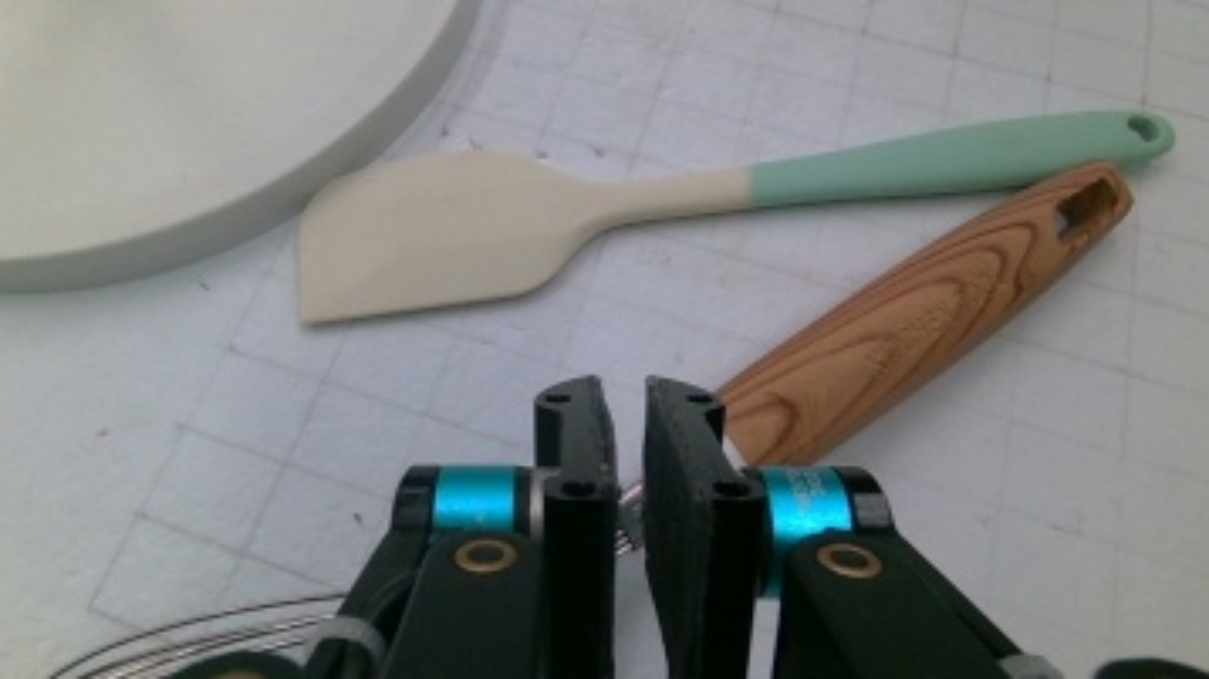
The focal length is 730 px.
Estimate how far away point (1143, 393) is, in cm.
15.8
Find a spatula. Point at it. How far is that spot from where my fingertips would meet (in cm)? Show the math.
Where the fingertips would meet: pixel (618, 445), depth: about 11.2 cm
Spatula: pixel (562, 211), depth: about 16.9 cm
Ahead = object depth - fingertip depth = 16.9 - 11.2 = 5.7 cm
Right of the fingertips: about -0.8 cm
Down from the fingertips: about -5.1 cm
Total distance = sqrt(ahead^2 + right^2 + down^2) = sqrt(5.7^2 + (-0.8)^2 + (-5.1)^2) = 7.7 cm
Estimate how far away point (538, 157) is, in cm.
17.9
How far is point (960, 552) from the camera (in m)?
0.146
